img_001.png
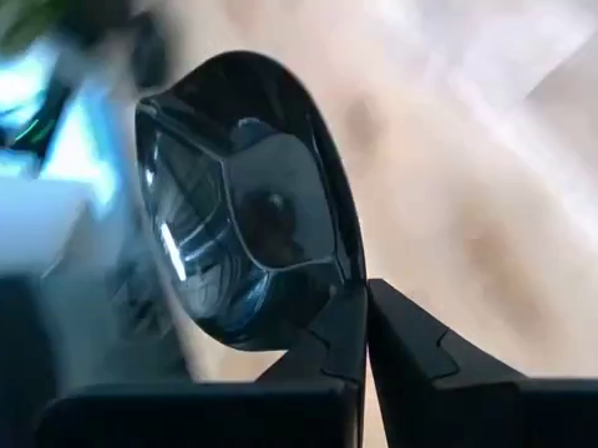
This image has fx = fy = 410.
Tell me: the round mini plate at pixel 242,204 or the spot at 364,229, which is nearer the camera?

the round mini plate at pixel 242,204

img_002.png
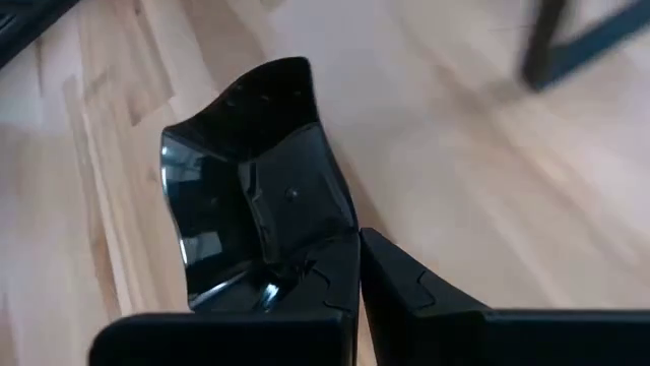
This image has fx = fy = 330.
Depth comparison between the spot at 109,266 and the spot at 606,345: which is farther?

the spot at 109,266

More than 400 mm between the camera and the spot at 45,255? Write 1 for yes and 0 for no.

0

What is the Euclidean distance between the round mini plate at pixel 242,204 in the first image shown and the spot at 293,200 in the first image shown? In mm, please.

20 mm

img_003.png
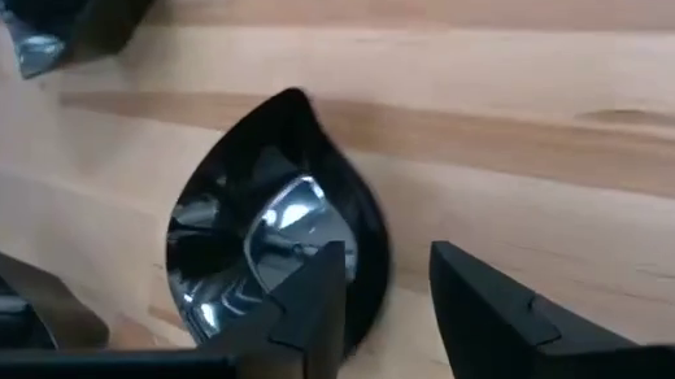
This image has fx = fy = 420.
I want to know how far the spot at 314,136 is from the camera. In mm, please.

143 mm

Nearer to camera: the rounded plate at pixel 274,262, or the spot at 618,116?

the spot at 618,116

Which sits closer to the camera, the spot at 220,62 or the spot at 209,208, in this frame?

the spot at 209,208

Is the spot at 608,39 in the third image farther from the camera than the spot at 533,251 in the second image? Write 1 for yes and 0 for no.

0

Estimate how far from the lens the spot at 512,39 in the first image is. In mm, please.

175 mm

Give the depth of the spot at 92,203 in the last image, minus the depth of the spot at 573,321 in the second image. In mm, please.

182 mm

